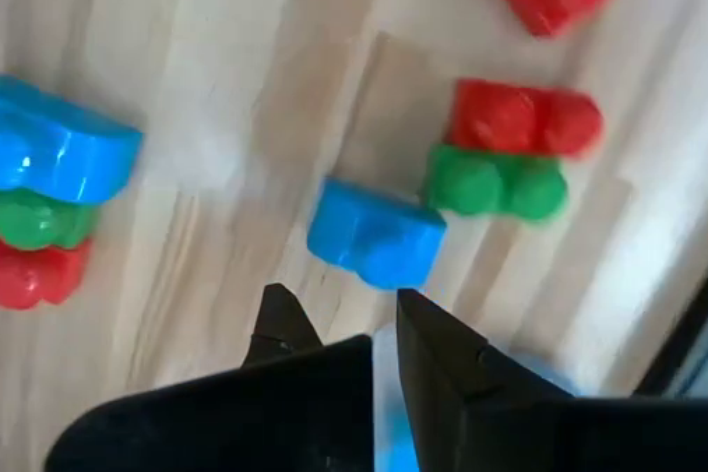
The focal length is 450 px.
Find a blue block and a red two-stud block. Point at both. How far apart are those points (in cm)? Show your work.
Blue block: at (374, 235), depth ≈ 20.4 cm
Red two-stud block: at (511, 120), depth ≈ 19.4 cm
Gap in the image plane ≈ 7.7 cm
Depth gap = 20.4 - 19.4 = 1.0 cm
Straight-line distance = √(gap in the image plane² + depth gap²) = √(7.7² + 1.0²) = 7.8 cm
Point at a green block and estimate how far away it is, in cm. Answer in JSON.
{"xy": [34, 221], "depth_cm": 18.8}
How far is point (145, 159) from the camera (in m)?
0.220
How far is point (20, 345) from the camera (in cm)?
24.5
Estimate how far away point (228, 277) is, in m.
0.244
